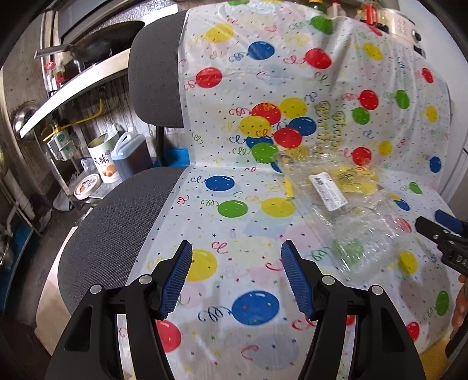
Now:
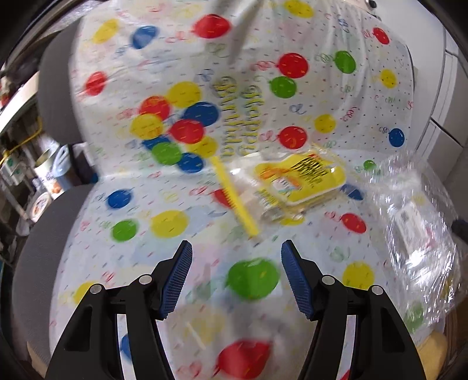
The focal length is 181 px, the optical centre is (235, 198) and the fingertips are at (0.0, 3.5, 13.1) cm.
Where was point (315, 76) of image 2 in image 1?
[382, 109]
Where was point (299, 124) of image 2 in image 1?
[367, 146]
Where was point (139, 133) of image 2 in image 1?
[245, 130]
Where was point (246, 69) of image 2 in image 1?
[338, 97]
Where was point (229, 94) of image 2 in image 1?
[324, 115]
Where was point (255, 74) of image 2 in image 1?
[343, 102]
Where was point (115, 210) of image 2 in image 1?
[218, 192]
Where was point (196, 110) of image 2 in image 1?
[300, 122]
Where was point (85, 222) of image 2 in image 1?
[182, 199]
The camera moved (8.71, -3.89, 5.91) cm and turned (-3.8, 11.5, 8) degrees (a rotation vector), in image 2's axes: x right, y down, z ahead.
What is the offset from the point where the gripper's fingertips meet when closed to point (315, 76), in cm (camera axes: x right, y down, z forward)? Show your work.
In image 1: (382, 109)
Lens distortion: too large to triangulate
Depth ≈ 20.7 cm
Right of the camera ≈ 12.1 cm
Down from the camera ≈ -18.6 cm
Offset = (right, down, depth) - fingertips = (12.1, -18.6, 20.7) - (0.0, 3.5, 13.1) = (12.1, -22.1, 7.6) cm
Between the fingers? no
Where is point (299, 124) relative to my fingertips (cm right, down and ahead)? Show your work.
In image 1: (367, 146)
Lens distortion: too large to triangulate
Depth ≈ 26.7 cm
Right of the camera ≈ 10.6 cm
Down from the camera ≈ -12.3 cm
Offset = (right, down, depth) - fingertips = (10.6, -12.3, 26.7) - (0.0, 3.5, 13.1) = (10.6, -15.8, 13.6) cm
Between the fingers? no
